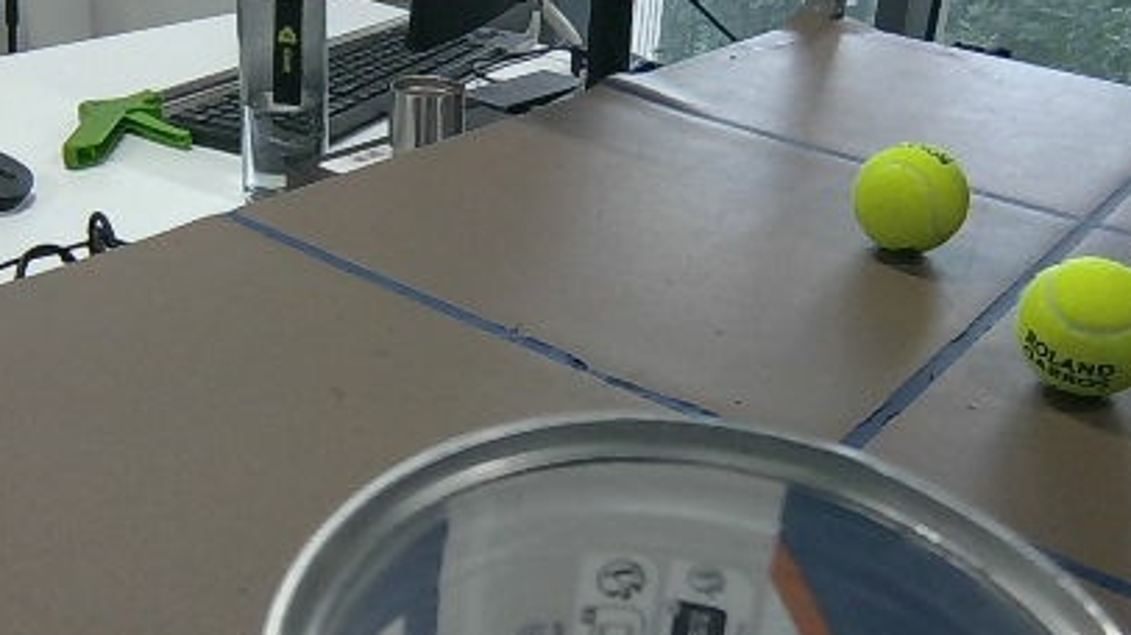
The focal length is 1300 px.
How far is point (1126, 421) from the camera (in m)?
0.62
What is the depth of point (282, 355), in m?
0.62
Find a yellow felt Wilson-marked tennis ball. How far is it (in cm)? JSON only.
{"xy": [1090, 327], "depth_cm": 60.8}
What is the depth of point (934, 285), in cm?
75.1
